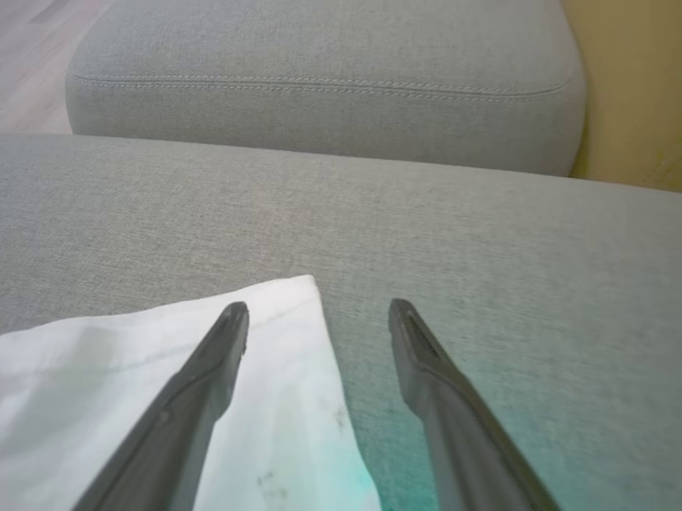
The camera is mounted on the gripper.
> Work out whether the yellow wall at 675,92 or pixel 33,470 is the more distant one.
yellow wall at 675,92
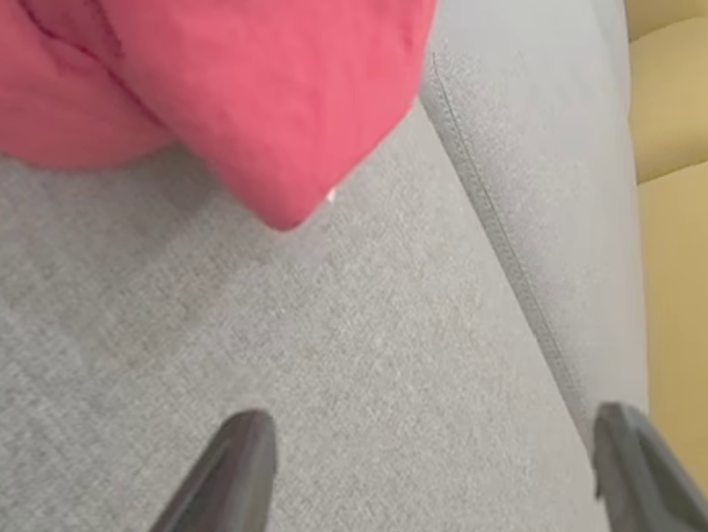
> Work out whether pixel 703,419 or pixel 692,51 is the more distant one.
pixel 692,51
